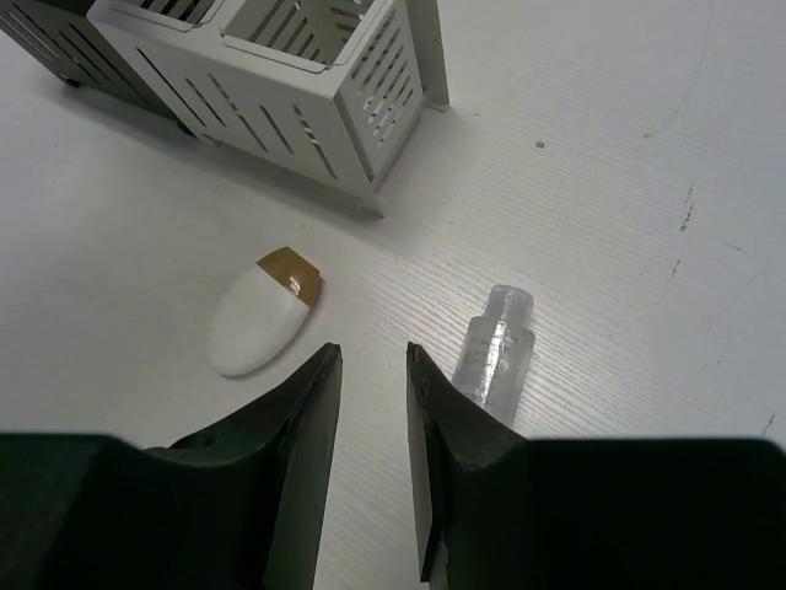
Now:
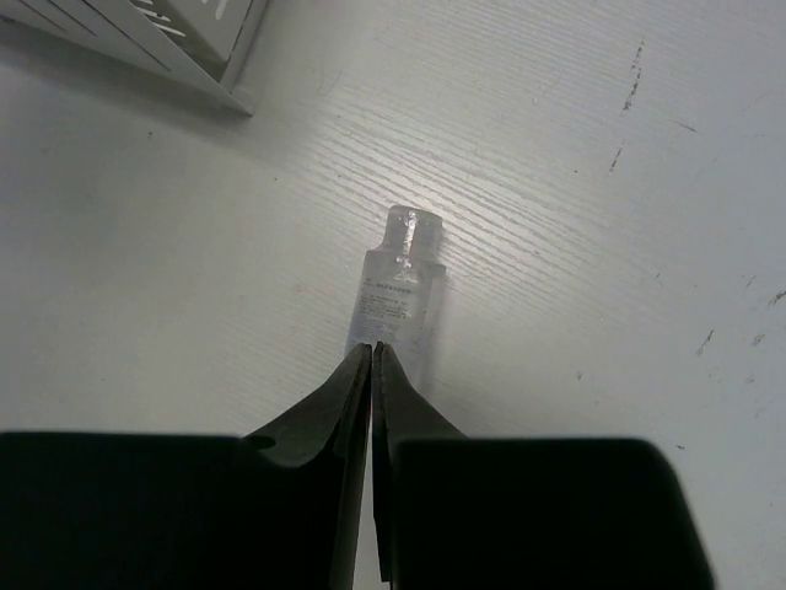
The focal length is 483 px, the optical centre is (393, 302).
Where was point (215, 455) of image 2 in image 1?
on the gripper
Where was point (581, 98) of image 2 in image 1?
[645, 221]
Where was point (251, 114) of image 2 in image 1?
[384, 216]
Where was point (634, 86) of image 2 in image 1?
[688, 215]
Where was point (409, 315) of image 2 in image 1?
[506, 368]
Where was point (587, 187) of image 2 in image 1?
[652, 287]
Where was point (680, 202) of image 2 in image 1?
[733, 304]
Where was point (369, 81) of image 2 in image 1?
[476, 199]
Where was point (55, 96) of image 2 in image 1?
[238, 194]
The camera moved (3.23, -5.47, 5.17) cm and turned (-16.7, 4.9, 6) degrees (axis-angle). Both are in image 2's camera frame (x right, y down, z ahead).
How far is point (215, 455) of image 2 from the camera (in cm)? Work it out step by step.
Same point in image 1: it moves with the camera, so can't triangulate
Depth ≈ 3.3 cm
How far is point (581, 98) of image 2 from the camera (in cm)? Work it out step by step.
Same point in image 1: (645, 221)
Lens distortion: small
With the camera's turn undone = (645, 221) rotated by (16.7, -4.9, -6) degrees = (600, 44)
Parallax in y = 44 - 98 = -54 px
Pixels from centre = 44 - 302 = -258 px
Depth = (focal length * move down - pixels from centre * move ahead) / parallax = (483 * (-5.47) - (-258) * 5.17) / (-54) = (-2642.01 - (-1333.86)) / (-54) = -1308.15 / (-54) = 24.2 cm
